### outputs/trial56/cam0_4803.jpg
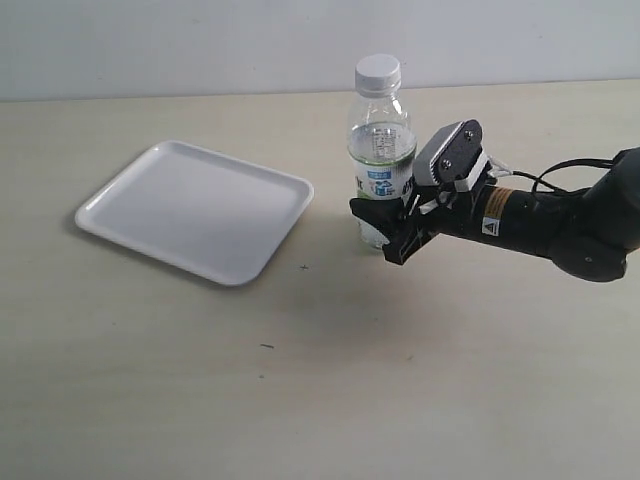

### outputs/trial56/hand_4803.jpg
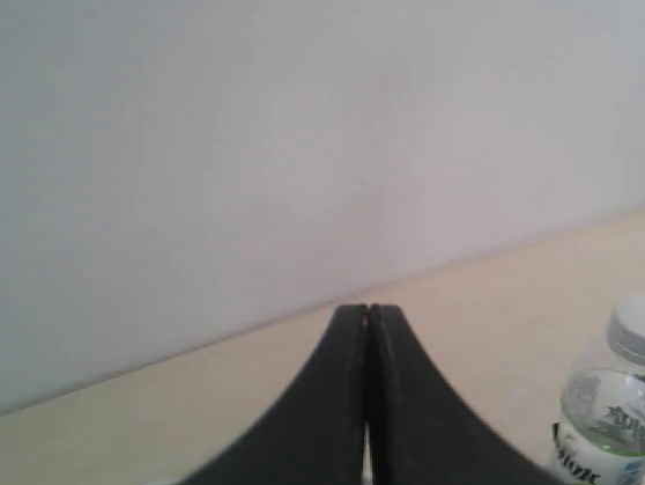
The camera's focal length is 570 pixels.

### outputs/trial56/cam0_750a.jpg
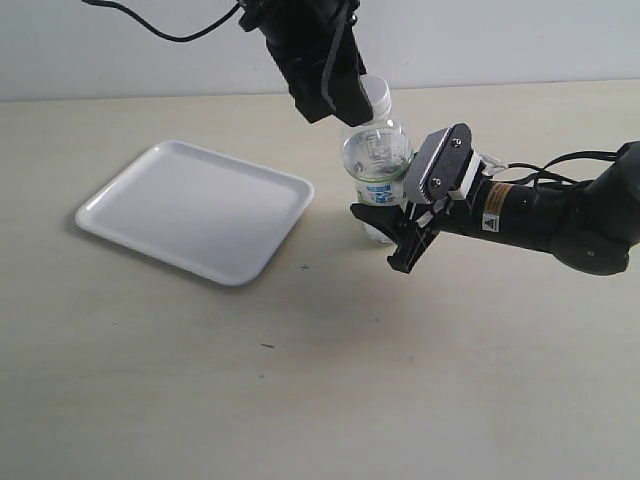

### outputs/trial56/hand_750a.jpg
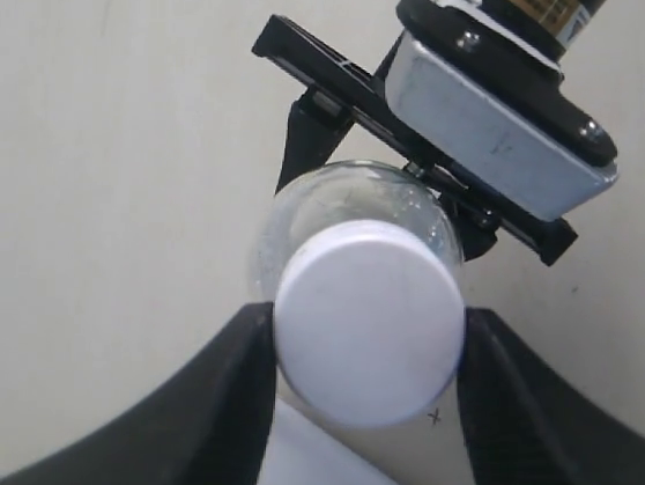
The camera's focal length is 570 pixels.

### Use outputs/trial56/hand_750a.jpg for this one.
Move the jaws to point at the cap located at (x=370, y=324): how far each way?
Left 1 mm, then up 10 mm

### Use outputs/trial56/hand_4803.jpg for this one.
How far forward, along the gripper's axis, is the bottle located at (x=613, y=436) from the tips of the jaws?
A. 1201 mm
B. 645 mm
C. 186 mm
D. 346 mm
C. 186 mm

